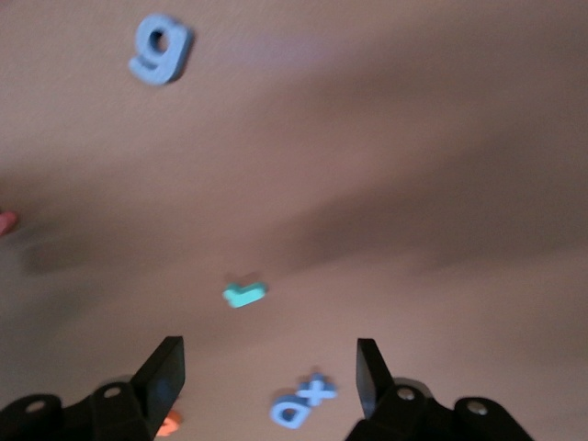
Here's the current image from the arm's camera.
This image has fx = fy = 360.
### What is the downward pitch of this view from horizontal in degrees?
65

